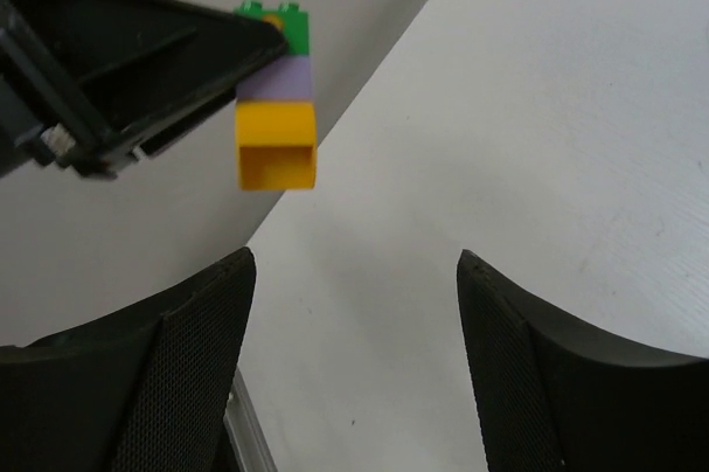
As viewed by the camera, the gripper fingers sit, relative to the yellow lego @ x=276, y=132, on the right.
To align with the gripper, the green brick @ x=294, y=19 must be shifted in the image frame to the right.
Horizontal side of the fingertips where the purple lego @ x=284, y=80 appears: left
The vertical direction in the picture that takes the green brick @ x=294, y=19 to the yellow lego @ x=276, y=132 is down.
